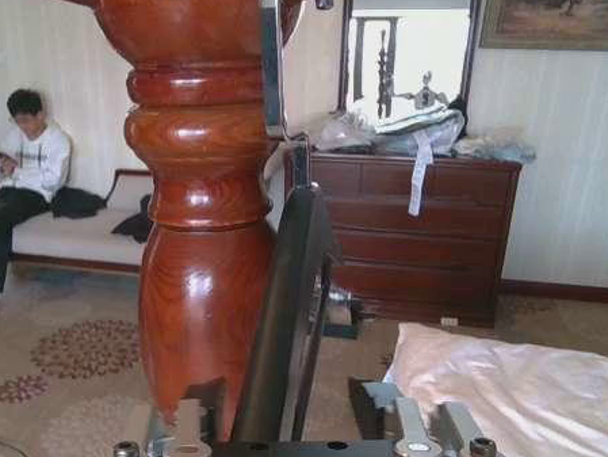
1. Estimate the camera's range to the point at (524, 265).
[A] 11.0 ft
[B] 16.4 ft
A
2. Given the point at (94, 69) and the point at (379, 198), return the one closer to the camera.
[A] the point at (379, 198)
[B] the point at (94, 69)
A
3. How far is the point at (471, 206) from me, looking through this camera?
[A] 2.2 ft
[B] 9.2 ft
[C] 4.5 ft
B
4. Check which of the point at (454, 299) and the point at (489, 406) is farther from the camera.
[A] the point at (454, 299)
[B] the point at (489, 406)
A
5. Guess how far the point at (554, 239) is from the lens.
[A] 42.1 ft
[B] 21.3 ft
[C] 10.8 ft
C
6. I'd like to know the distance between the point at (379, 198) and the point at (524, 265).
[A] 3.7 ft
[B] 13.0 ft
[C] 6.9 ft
A
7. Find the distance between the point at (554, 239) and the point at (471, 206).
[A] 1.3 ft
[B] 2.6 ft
B
